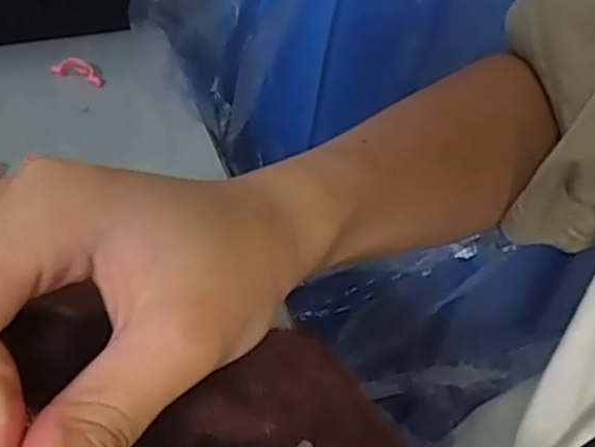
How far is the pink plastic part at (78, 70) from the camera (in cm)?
42.8
